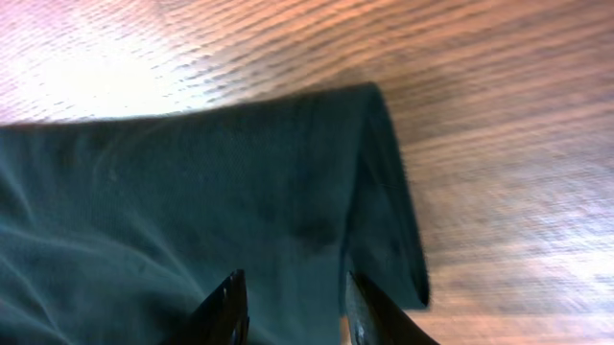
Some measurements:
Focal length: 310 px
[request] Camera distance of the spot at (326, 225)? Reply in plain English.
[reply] Relative to the camera, the spot at (326, 225) sits at a depth of 11.4 centimetres.
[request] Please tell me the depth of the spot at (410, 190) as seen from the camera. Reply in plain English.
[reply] The camera sees the spot at (410, 190) at a depth of 11.5 centimetres.
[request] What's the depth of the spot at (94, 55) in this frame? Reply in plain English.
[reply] Relative to the camera, the spot at (94, 55) sits at a depth of 13.6 centimetres.
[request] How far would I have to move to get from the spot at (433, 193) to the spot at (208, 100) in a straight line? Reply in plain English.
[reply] The straight-line distance between the spot at (433, 193) and the spot at (208, 100) is 9.5 centimetres.
